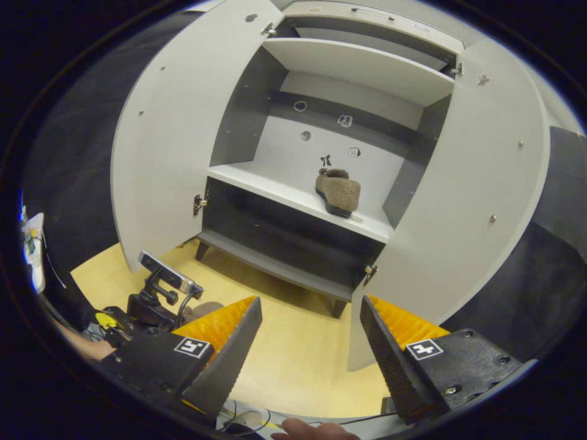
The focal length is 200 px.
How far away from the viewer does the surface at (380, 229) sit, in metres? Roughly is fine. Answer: Close to 0.40 m.
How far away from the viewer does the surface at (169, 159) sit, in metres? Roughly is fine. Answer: Close to 0.31 m.
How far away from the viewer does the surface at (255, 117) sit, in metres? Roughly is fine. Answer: Close to 0.54 m.
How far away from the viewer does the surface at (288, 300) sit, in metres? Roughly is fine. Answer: Close to 0.52 m.
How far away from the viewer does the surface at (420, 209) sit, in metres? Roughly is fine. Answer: Close to 0.28 m.
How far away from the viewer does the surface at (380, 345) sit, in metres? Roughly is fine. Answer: Close to 0.08 m.
